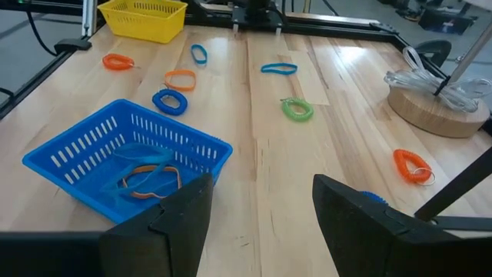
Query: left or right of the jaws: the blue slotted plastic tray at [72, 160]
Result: left
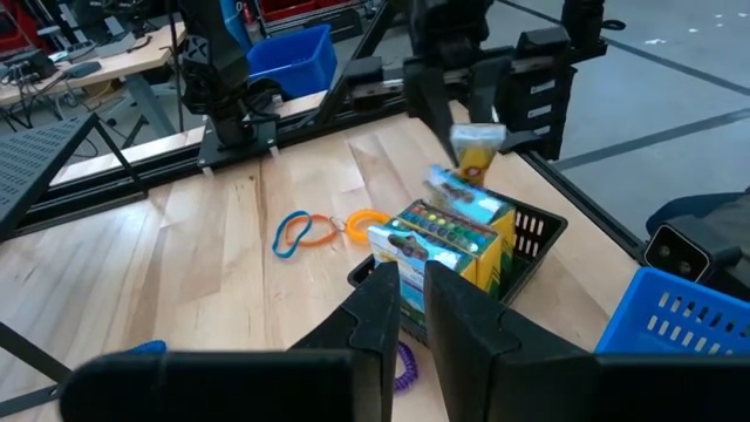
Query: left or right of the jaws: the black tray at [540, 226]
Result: right
